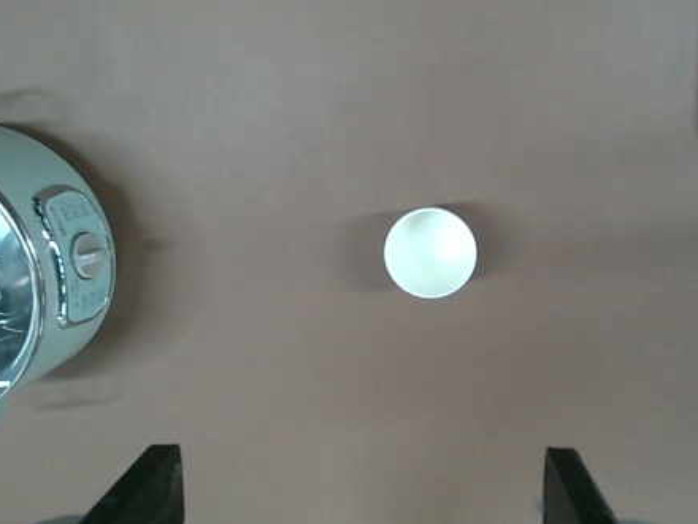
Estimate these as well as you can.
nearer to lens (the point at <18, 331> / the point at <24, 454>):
the point at <18, 331>
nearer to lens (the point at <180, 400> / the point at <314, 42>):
the point at <314, 42>
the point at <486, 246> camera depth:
589mm
